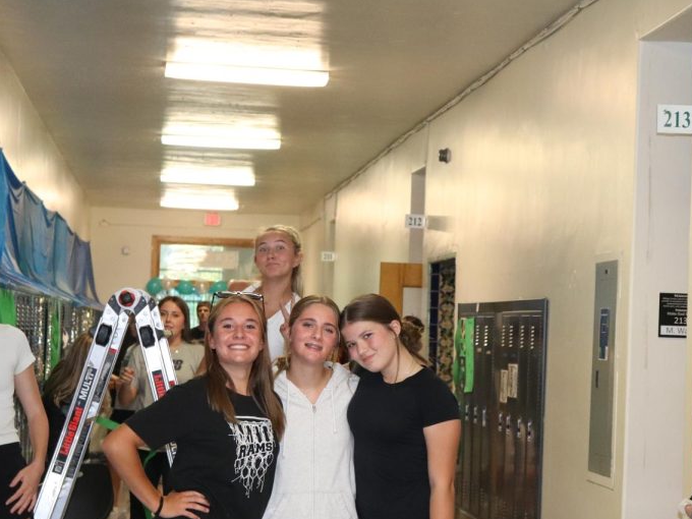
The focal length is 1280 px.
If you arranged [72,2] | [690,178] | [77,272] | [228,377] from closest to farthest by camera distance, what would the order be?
[228,377]
[690,178]
[72,2]
[77,272]

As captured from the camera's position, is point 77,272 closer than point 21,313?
No

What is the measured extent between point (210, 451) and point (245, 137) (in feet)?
33.2

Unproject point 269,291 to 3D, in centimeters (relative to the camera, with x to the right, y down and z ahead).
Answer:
(-27, 11, 445)

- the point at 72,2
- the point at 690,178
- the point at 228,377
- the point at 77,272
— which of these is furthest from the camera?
the point at 77,272

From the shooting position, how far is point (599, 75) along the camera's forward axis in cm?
712

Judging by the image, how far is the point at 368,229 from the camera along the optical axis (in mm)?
14958

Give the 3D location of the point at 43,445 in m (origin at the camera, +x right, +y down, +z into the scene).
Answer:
(-0.97, 0.60, 4.11)

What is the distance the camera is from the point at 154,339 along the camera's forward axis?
13.4ft

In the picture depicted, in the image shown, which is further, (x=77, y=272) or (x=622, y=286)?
(x=77, y=272)

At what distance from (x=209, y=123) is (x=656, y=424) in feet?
22.9

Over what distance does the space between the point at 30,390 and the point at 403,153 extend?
9.28m

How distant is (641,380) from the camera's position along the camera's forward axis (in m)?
6.55

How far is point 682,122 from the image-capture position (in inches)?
227

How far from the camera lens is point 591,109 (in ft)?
23.8

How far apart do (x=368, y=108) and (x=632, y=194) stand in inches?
197

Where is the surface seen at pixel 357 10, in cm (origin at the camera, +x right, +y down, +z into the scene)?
(7, -151, 783)

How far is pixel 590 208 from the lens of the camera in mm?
7231

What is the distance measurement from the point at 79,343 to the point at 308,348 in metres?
2.66

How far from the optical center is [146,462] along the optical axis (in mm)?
6108

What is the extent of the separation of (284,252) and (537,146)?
4211 millimetres

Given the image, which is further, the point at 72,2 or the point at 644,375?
the point at 72,2

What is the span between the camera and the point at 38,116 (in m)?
12.2
